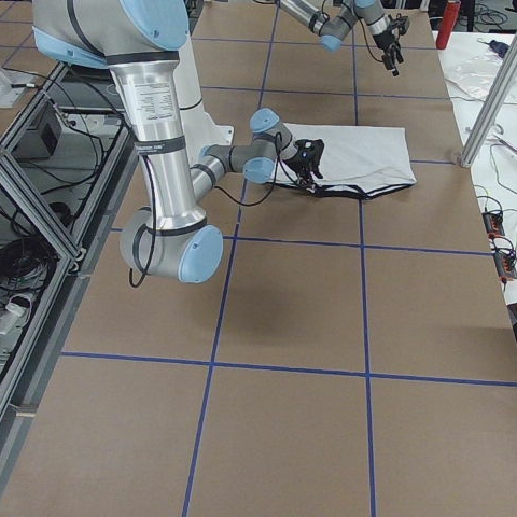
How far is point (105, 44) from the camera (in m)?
0.609
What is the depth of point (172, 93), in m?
0.668
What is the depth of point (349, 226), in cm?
128.5
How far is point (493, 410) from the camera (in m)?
0.958
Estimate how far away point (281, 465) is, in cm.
89.1
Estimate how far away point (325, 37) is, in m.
1.506
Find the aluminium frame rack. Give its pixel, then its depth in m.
(32, 210), 1.795 m
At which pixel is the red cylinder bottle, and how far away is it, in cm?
(449, 16), 199.0 cm
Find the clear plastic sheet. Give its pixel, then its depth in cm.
(476, 71), 197.2 cm
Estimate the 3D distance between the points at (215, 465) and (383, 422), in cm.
39.9
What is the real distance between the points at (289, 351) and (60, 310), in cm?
153.8
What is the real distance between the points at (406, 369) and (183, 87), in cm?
103.6
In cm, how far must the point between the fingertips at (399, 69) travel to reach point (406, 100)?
13.9
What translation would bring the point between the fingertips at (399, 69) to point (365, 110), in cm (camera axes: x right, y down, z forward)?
-12.2, 14.2, 5.8
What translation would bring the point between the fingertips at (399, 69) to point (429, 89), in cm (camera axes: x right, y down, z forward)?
16.9, 2.5, 13.9
